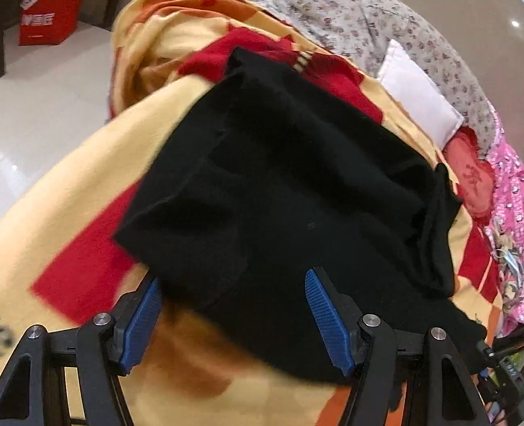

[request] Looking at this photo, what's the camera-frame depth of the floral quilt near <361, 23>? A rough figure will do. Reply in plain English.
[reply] About 64 centimeters from the camera.
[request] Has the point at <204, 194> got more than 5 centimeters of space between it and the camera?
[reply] Yes
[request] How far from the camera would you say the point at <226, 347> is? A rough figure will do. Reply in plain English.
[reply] 12 centimeters or so.
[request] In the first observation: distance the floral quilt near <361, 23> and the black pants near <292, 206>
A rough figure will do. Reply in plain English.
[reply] My estimate is 89 centimeters.
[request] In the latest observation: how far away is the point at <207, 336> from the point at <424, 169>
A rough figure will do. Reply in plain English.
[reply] Looks like 24 centimeters.
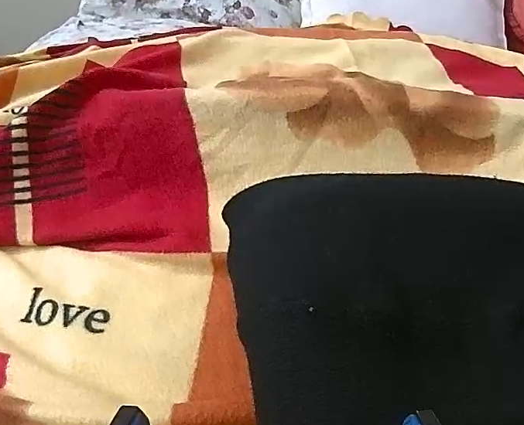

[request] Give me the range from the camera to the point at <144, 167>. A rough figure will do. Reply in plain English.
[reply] Roughly 31 centimeters from the viewpoint.
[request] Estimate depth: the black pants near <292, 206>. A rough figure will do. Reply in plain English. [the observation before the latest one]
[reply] 16 centimeters from the camera.
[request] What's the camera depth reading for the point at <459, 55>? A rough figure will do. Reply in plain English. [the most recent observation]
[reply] About 47 centimeters from the camera.
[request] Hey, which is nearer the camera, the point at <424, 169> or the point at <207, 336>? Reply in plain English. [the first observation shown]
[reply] That would be the point at <207, 336>.
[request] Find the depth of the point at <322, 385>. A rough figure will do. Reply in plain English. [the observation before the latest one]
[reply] 13 centimeters from the camera.
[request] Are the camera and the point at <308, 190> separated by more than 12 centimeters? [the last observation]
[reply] Yes
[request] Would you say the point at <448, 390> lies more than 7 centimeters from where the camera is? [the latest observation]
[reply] Yes
